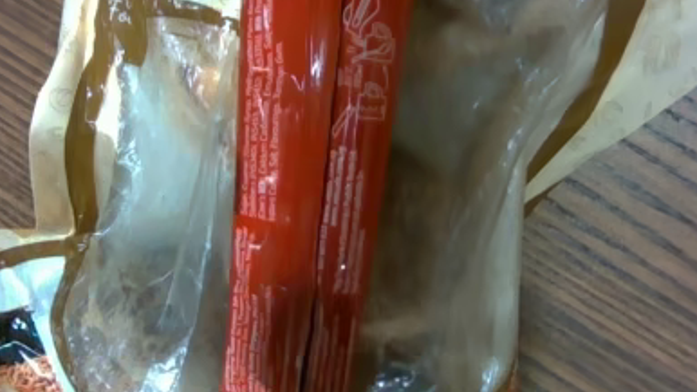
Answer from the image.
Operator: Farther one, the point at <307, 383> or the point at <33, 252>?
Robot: point at <33, 252>
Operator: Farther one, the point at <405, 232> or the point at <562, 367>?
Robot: point at <562, 367>
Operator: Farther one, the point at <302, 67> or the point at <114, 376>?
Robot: point at <114, 376>
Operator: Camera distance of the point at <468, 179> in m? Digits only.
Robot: 0.098
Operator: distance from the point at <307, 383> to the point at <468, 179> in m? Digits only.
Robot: 0.044
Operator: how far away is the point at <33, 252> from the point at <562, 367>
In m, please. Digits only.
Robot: 0.121
